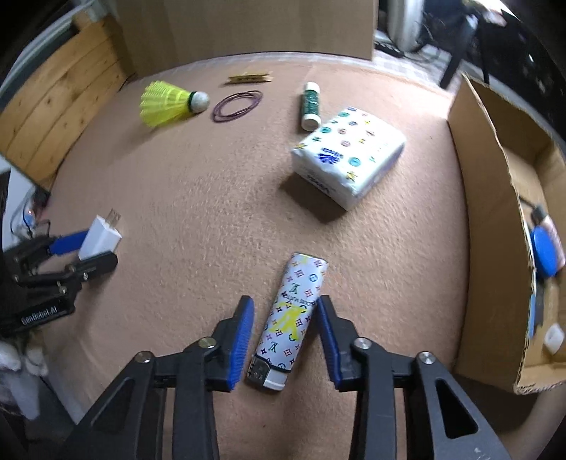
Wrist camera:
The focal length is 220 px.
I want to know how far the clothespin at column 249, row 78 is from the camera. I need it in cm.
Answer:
21.3 centimeters
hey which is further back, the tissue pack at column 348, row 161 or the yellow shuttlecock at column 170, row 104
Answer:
The yellow shuttlecock
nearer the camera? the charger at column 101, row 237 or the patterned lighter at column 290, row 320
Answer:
The patterned lighter
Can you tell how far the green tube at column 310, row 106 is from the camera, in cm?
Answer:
16.6 centimeters
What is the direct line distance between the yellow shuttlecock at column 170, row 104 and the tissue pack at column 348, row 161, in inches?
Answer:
8.3 inches
